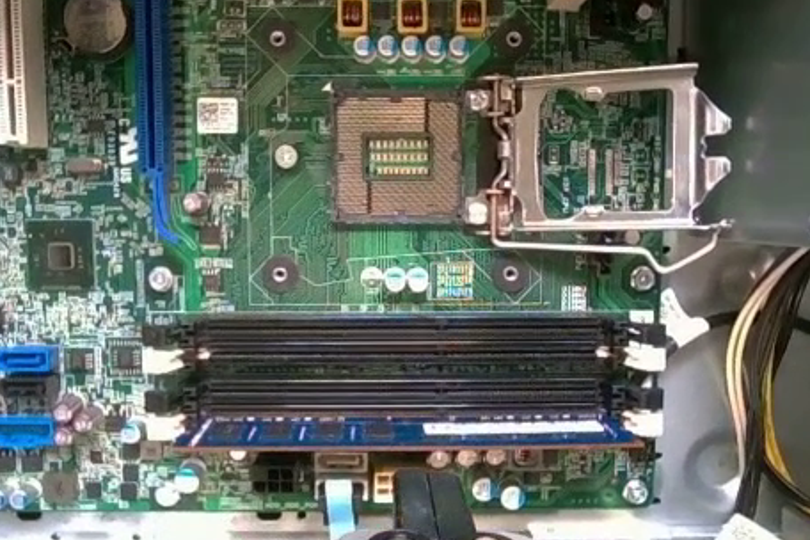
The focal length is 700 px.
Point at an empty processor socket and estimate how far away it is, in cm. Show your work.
Position in the image: (411, 153)
Endpoints: (397, 96), (397, 221)
Size in the image = 221 - 96 = 125 px
Physical size ~ 3.9 cm
Depth = focal length * physical size / size in the image = 700 * 3.9 / 125 = 21.8 cm
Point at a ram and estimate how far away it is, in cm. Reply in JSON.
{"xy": [411, 430], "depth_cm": 20.9}
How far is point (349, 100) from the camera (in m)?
0.222
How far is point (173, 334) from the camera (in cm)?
21.4
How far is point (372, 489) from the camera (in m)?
0.226
